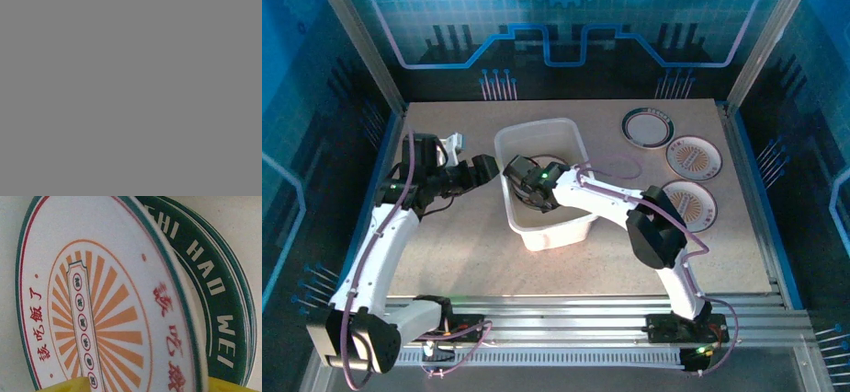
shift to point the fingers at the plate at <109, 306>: 1.7cm left, 1.7cm up
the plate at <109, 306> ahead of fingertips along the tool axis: 3.9cm
